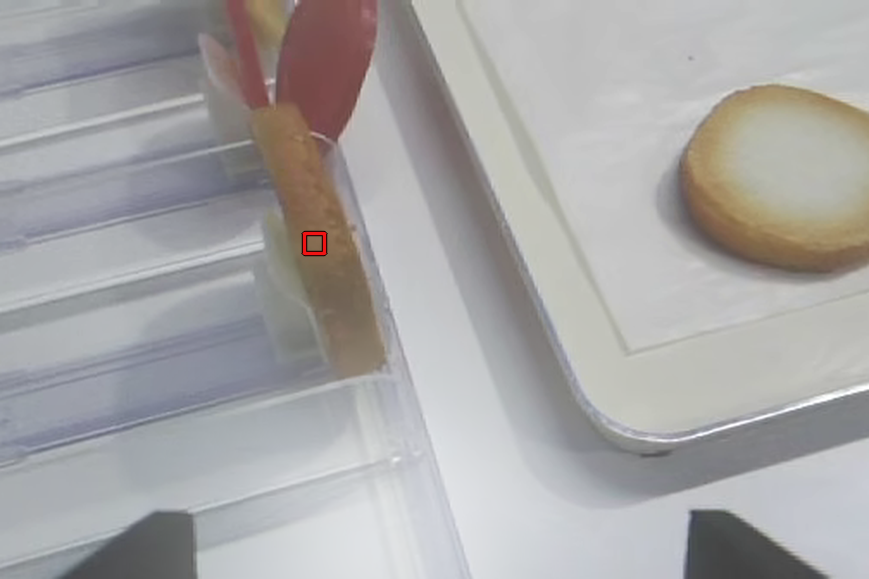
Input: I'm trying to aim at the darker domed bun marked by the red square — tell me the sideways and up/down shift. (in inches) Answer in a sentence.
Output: The offset is 1.4 in to the left and 0.6 in up.
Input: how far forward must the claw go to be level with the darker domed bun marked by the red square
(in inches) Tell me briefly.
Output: Estimated 5.8 in.
